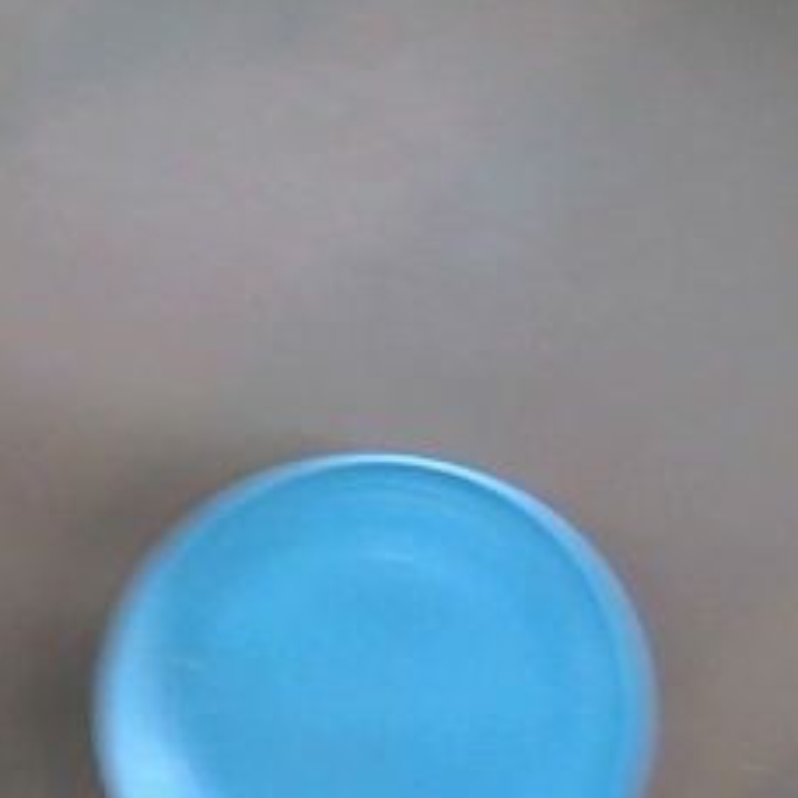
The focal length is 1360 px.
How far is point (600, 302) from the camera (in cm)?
49.4
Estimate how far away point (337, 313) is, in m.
0.496
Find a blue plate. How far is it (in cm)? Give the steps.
Location: (376, 684)
Endpoints: (96, 714), (652, 714)
Apparent size = 652 − 96 = 556 px
Physical size ≈ 20.5 cm
Depth = focal length × physical size / apparent size = 1360 × 20.5 / 556 = 50.1 cm
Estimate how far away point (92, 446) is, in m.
0.505
